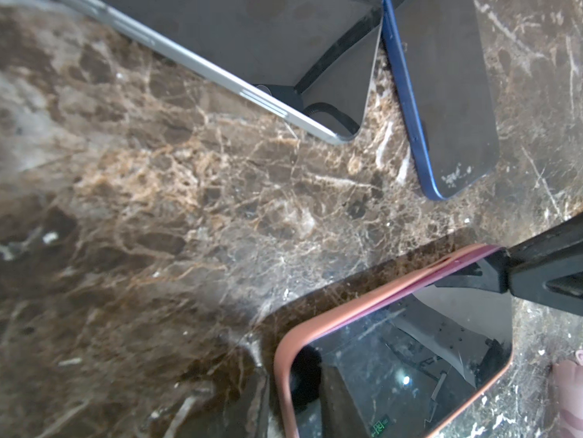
Suppose a check flags an error unless the blue-edged phone at (431, 30) sits left of the gripper from the camera's view. Would the check pass?
[a] yes [b] no
[b]
For a person standing where the camera is and facing the same way, which hand, right or left, is nearer to the blue-edged phone at (431, 30)?
[a] right [b] left
[a]
